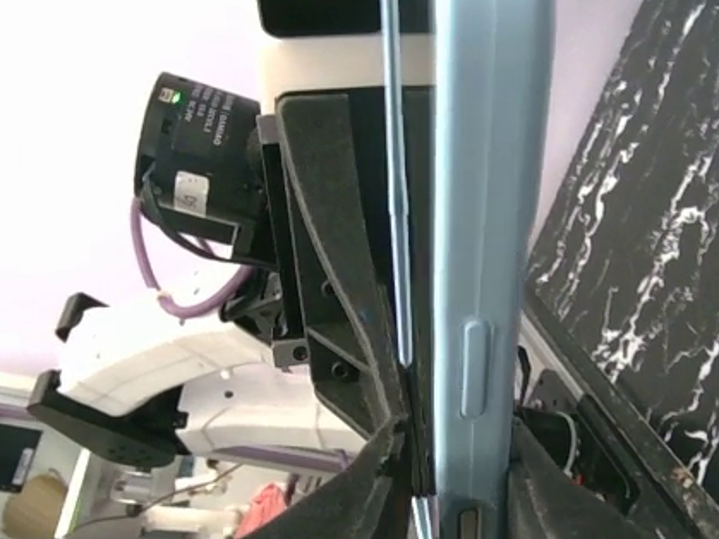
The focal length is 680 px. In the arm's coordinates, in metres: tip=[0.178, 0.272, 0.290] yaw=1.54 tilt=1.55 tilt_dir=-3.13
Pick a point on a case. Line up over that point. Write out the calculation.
Case: at (486, 179)
Going straight down, the gripper lands: right of the image
Offset right in the image ≈ 0.070 m (measured parallel to the ground, though from here the point appears left of the landing spot)
Offset up in the image ≈ -0.009 m
Image right, in the arm's axes = (cos(yaw), sin(yaw)) = (cos(1.54), sin(1.54)) = (0.031, 1.000)
Image up, in the arm's axes = (-sin(yaw), cos(yaw)) = (-1.000, 0.031)
Move = offset right × image right + offset up × image up = 0.070 × (0.031, 1.000) + (-0.009) × (-1.000, 0.031) = (0.011, 0.070) m
New position = tip + move = (0.178, 0.272) + (0.011, 0.070) = (0.189, 0.342) m
Length of the move = √(0.011² + 0.070²) = 0.071 m
Already lined up (within 0.02 m)? 0.071 ≥ 0.02, so no
